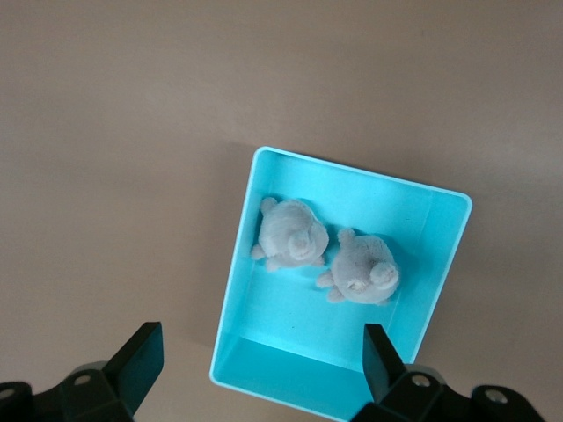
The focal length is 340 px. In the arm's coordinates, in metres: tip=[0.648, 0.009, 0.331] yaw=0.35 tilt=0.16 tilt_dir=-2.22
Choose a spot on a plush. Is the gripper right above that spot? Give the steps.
Plush: pixel (292, 237)
Where the gripper would land: (304, 229)
Offset right in the picture: about -0.014 m
Offset up in the picture: about -0.009 m
Picture right, in the arm's axes = (cos(yaw), sin(yaw)) = (cos(0.35), sin(0.35)) = (0.939, 0.343)
Picture up, in the arm's axes = (-sin(yaw), cos(yaw)) = (-0.343, 0.939)
Move = offset right * picture right + offset up * picture up = -0.014 * (0.939, 0.343) + (-0.009) * (-0.343, 0.939) = (-0.010, -0.013) m
Target = tip + move = (0.648, 0.009) + (-0.010, -0.013) = (0.638, -0.004) m
Length of the move = sqrt((-0.010)^2 + (-0.013)^2) = 0.016 m
Lined up (within 0.02 m)? 0.016 < 0.02, so yes
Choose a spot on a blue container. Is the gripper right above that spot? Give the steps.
Blue container: pixel (288, 345)
Where the gripper would land: (304, 229)
Offset right in the picture: about -0.034 m
Offset up in the picture: about -0.207 m
Picture right, in the arm's axes = (cos(yaw), sin(yaw)) = (cos(0.35), sin(0.35)) = (0.939, 0.343)
Picture up, in the arm's axes = (-sin(yaw), cos(yaw)) = (-0.343, 0.939)
Move = offset right * picture right + offset up * picture up = -0.034 * (0.939, 0.343) + (-0.207) * (-0.343, 0.939) = (0.039, -0.206) m
Target = tip + move = (0.648, 0.009) + (0.039, -0.206) = (0.687, -0.197) m
Length of the move = sqrt(0.039^2 + (-0.206)^2) = 0.210 m
Lined up (within 0.02 m)? 0.210 >= 0.02, so no
